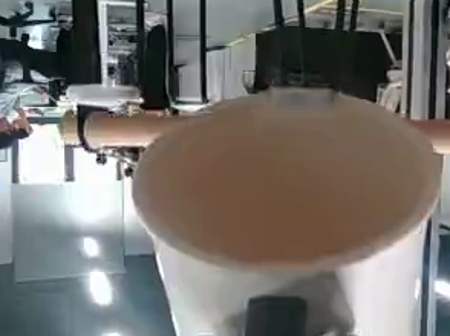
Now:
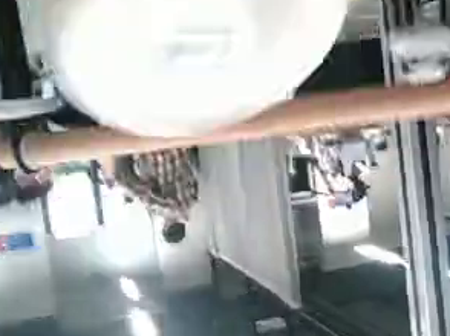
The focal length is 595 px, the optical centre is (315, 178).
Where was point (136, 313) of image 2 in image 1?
[95, 273]
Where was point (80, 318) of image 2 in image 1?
[37, 270]
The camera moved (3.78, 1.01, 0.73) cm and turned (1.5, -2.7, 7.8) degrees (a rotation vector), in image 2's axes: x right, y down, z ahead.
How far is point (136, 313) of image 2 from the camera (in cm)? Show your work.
Same point in image 1: (95, 273)
Lens distortion: small
With the camera's turn undone = (95, 273) rotated by (-1.5, 2.7, -7.8) degrees = (141, 314)
Parallax in x = 141 - 136 = 5 px, too small to triangulate
Depth ≈ 667.5 cm
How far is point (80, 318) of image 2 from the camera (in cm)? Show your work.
Same point in image 1: (37, 270)
Lens distortion: small
With the camera's turn undone = (37, 270) rotated by (-1.5, 2.7, -7.8) degrees = (85, 318)
Parallax in x = 85 - 80 = 5 px, too small to triangulate
Depth ≈ 651.2 cm
